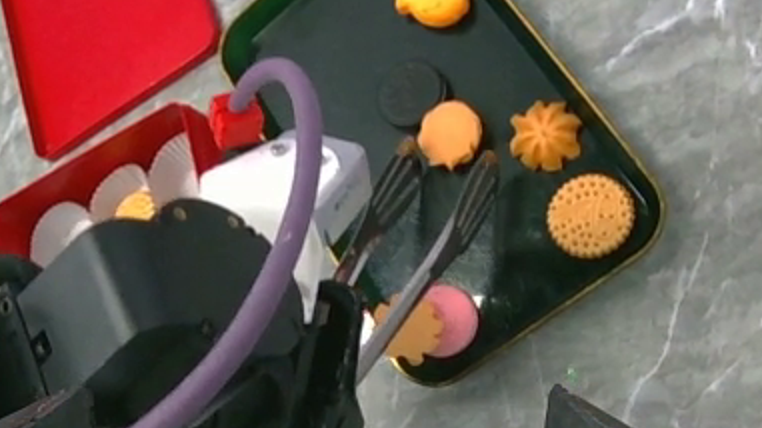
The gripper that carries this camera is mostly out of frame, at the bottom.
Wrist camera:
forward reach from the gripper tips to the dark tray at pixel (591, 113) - 30 cm
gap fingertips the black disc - 41 cm
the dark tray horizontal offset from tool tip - 15 cm right
